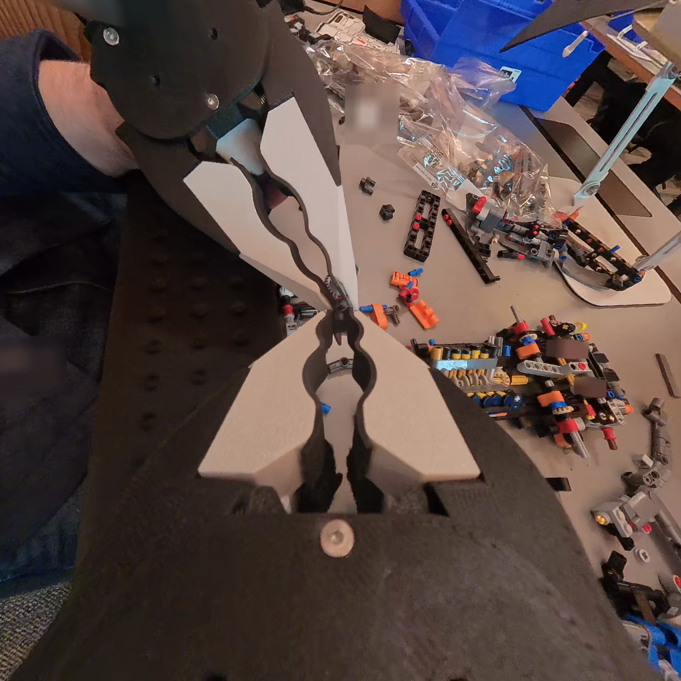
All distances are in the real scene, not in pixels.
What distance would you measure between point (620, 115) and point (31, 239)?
2.478m

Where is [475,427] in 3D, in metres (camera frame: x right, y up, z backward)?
(0.035, -0.023, -0.075)

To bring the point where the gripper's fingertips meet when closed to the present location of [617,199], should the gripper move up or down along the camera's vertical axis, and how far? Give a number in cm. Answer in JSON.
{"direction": "up", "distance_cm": 21.2}

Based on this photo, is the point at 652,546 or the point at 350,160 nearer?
the point at 652,546

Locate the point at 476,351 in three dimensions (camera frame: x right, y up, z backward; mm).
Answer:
(97, -8, -202)

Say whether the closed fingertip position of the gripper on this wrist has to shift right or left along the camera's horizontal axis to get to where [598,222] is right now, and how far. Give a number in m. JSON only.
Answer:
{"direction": "right", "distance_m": 0.355}

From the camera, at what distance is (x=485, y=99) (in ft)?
1.318

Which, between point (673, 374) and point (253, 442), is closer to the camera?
point (253, 442)

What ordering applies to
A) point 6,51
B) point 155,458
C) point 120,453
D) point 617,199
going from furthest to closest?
point 617,199
point 6,51
point 120,453
point 155,458

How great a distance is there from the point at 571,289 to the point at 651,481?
0.651ft

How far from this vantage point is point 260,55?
0.391 feet

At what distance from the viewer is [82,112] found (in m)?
0.187

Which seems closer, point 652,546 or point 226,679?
point 226,679

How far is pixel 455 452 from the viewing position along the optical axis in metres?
0.068

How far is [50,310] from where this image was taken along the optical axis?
0.803 ft

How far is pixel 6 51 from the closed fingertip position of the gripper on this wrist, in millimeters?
267

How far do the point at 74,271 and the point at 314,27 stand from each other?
0.546 meters

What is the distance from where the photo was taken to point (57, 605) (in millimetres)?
605

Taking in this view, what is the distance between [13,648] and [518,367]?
103.6cm

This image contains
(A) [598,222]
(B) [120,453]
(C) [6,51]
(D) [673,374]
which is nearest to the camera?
(B) [120,453]

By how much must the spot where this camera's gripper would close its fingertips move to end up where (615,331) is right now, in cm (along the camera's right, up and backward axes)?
(29.4, -0.6, -15.3)

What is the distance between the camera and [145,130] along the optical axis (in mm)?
125

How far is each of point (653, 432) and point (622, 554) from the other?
0.127m

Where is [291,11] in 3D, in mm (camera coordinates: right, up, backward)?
(-80, 540, -469)

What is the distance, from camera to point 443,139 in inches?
12.56

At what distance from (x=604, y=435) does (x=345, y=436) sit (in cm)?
20.5

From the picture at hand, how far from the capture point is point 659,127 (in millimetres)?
1291
